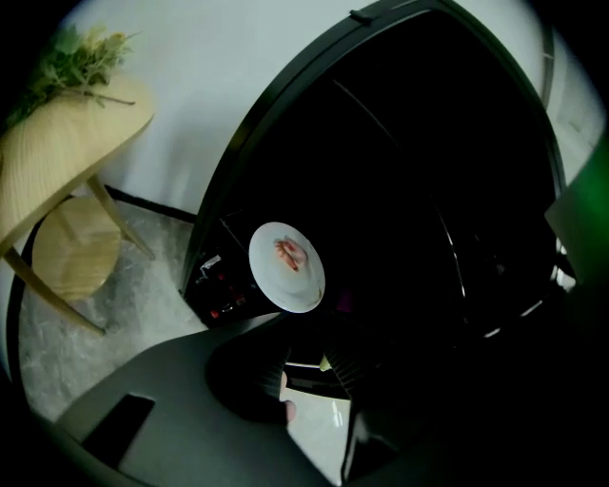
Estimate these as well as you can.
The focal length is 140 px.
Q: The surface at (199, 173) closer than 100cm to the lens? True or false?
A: True
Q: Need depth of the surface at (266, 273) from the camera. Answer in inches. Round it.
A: 7in
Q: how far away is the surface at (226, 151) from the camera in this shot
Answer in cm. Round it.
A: 13cm
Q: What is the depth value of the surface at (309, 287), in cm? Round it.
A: 23cm
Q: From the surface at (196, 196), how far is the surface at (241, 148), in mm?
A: 674mm
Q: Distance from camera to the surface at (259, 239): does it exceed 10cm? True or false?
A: True
